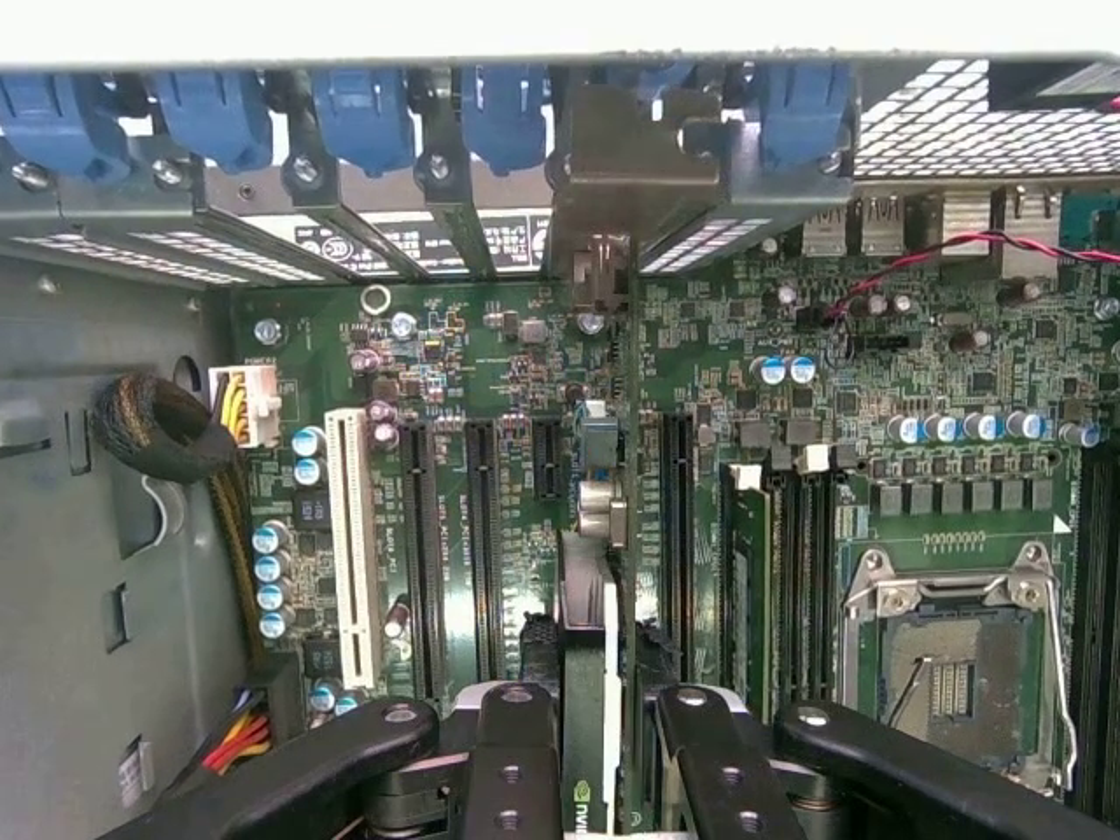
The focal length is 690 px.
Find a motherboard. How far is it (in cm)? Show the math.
Location: (830, 506)
Edges: (260, 573), (1080, 509)
Size in pixels = √((1080 - 260)² + (573 - 509)²) = 822 px
True size ≈ 27.1 cm
Depth = focal length · true size / size in pixels = 690 · 27.1 / 822 = 22.7 cm
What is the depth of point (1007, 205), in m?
0.189
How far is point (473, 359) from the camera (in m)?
0.217
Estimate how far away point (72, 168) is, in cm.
9.6
